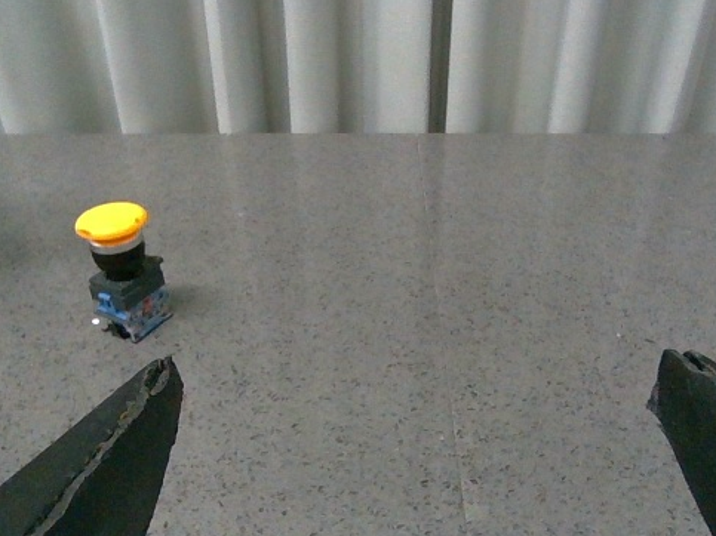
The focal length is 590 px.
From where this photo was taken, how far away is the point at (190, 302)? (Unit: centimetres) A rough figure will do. 39
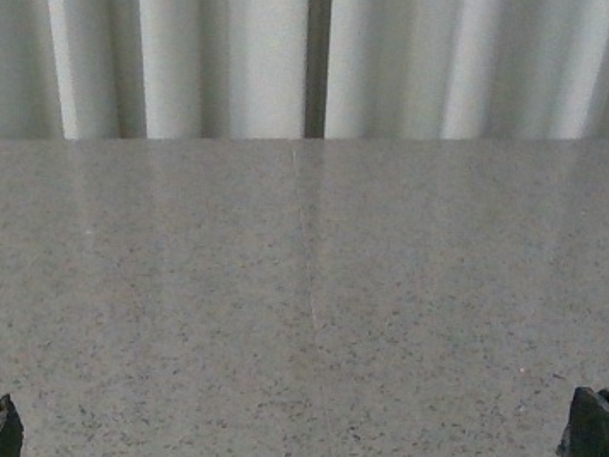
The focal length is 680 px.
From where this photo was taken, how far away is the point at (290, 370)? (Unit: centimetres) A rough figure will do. 36
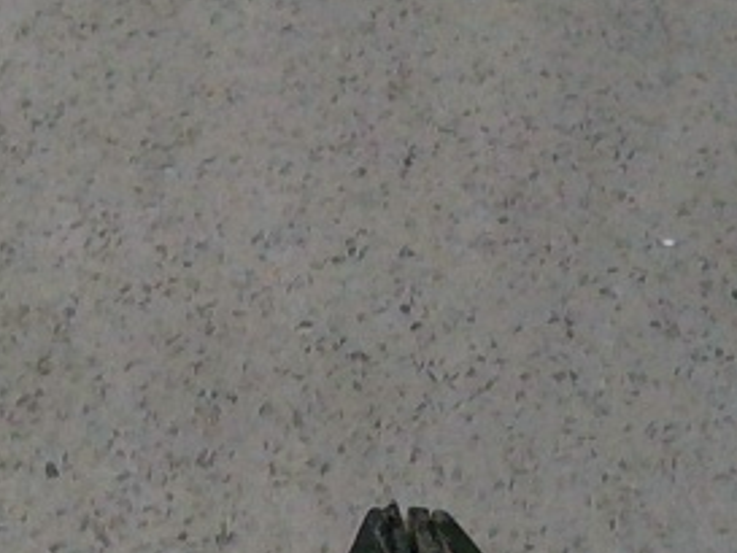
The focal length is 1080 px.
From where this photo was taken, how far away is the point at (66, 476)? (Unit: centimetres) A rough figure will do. 21
